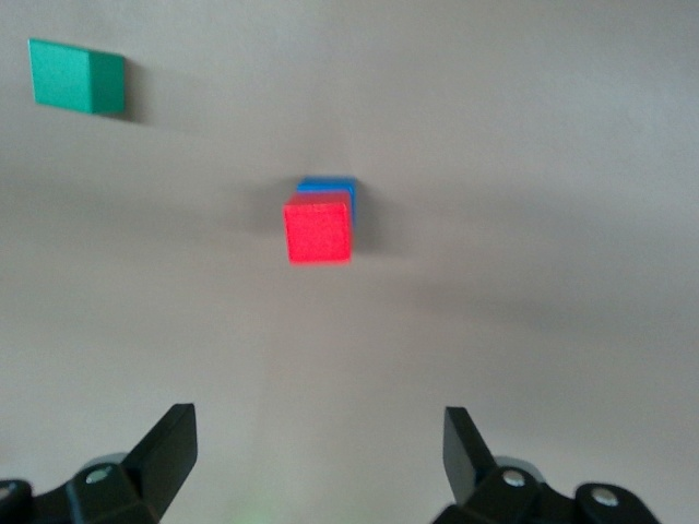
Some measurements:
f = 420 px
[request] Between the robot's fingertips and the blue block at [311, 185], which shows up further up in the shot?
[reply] The blue block at [311, 185] is further up in the shot.
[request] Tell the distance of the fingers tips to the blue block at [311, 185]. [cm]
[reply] That's about 25.4cm.
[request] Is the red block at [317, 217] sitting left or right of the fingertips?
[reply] Looks like left.
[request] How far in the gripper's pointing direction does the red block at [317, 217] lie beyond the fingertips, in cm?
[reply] Approximately 17.6cm.
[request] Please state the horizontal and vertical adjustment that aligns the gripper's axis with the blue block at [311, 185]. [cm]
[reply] The gripper should go 2.3cm left and 10.5cm up.
